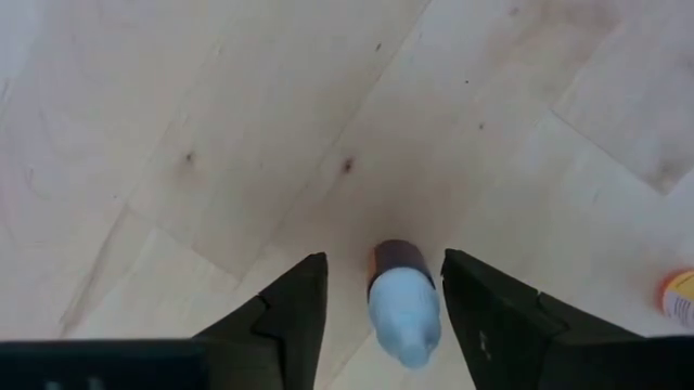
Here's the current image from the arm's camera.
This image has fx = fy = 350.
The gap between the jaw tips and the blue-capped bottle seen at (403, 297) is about 0.025 m.
